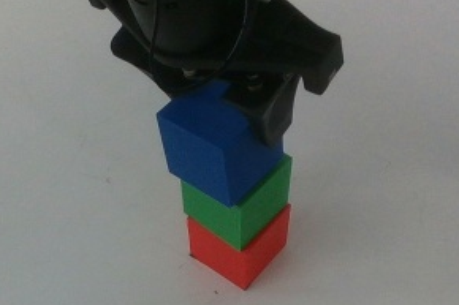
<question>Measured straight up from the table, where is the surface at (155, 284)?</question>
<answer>Its height is 0.000 m.</answer>
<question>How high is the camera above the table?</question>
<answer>It's 0.438 m up.</answer>
